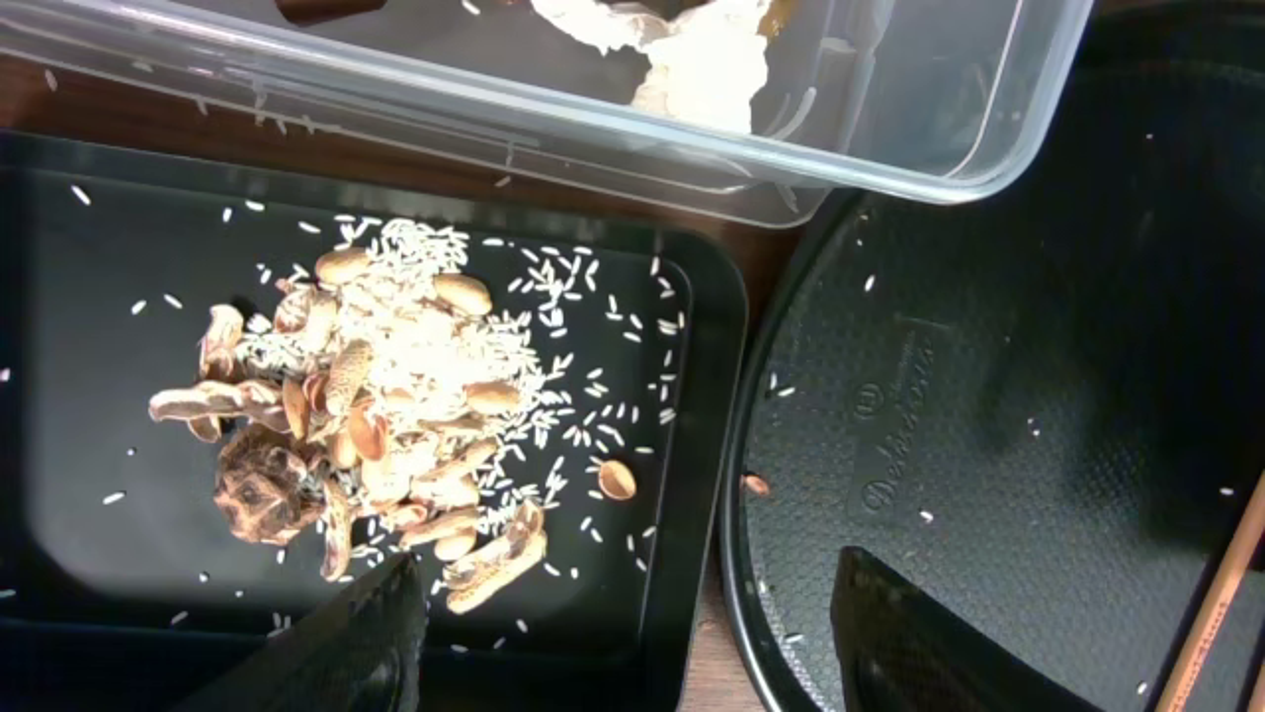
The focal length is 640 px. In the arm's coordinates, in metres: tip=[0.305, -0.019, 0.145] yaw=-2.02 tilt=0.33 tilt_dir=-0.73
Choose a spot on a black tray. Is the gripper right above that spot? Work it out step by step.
Black tray: pixel (103, 564)
Going straight down, the gripper lands at: (592, 392)
Offset right in the picture ~ -0.181 m
Offset up in the picture ~ -0.063 m
Picture right, in the arm's axes = (cos(yaw), sin(yaw)) = (cos(-2.02), sin(-2.02)) = (-0.434, -0.901)
Picture up, in the arm's axes = (-sin(yaw), cos(yaw)) = (0.901, -0.434)
Move = offset right * picture right + offset up * picture up = -0.181 * (-0.434, -0.901) + (-0.063) * (0.901, -0.434) = (0.022, 0.190) m
Goal = tip + move = (0.305, -0.019) + (0.022, 0.190) = (0.327, 0.171) m
Length of the move = sqrt(0.022**2 + 0.190**2) = 0.191 m
Lined up (within 0.02 m)? 0.191 >= 0.02, so no
